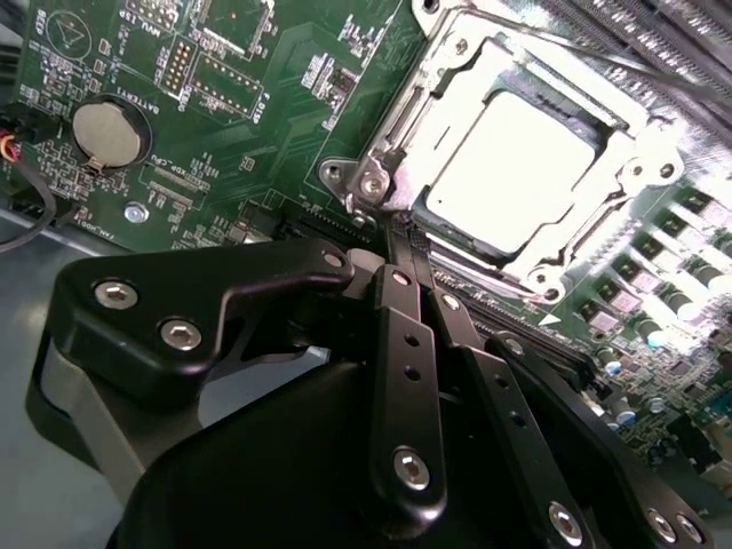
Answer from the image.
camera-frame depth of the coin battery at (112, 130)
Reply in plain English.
Relative to the camera, the coin battery at (112, 130) sits at a depth of 13.5 cm.
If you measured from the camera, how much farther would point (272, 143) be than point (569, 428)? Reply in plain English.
The additional distance from the camera to point (272, 143), beyond point (569, 428), is 4.5 cm.
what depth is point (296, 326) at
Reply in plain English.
The photo places point (296, 326) at a depth of 10.9 cm.
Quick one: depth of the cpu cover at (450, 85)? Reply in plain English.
The cpu cover at (450, 85) is at a depth of 12.9 cm.
